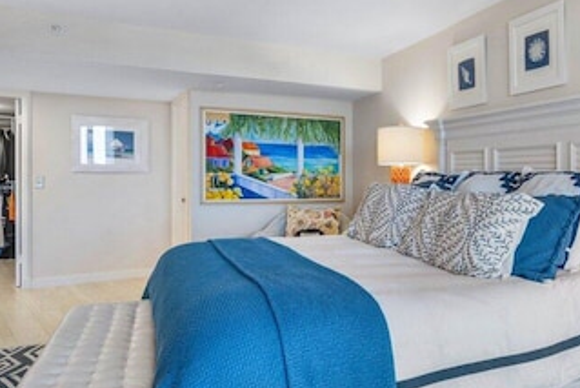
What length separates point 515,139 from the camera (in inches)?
119

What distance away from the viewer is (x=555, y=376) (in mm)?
1770

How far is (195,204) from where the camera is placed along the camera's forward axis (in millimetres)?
5141

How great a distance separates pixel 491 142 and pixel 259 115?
2590 mm

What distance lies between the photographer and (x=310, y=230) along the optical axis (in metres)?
4.99

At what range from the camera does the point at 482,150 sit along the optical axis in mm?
3334

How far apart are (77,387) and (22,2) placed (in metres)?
2.97

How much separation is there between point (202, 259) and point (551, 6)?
7.62 ft

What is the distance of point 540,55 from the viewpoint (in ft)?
9.44

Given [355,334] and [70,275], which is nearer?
[355,334]

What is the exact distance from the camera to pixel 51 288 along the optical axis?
19.2 ft

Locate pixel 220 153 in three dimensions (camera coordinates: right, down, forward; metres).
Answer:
(-0.61, -0.38, 5.18)

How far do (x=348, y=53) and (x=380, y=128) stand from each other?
0.77m

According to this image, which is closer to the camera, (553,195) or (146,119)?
(553,195)

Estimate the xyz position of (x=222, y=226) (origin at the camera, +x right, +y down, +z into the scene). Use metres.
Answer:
(-0.59, 0.31, 5.21)

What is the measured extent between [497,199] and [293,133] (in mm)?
3355

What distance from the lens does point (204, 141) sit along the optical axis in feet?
16.9

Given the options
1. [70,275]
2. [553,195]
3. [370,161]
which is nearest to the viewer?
[553,195]

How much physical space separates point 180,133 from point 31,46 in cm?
191

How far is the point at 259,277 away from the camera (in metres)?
1.98

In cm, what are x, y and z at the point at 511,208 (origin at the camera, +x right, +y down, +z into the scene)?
(93, 6, 207)

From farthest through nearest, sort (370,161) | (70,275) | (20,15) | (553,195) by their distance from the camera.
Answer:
(70,275)
(370,161)
(20,15)
(553,195)
